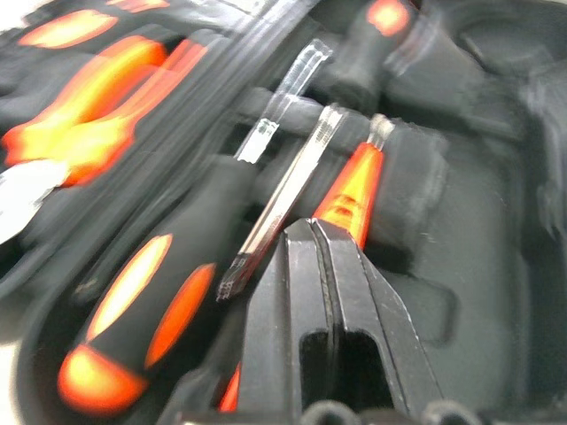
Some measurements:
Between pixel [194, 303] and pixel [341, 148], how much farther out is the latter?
0.036m
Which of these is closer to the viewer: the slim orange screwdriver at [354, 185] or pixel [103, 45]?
the slim orange screwdriver at [354, 185]
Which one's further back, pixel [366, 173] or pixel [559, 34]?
pixel [559, 34]
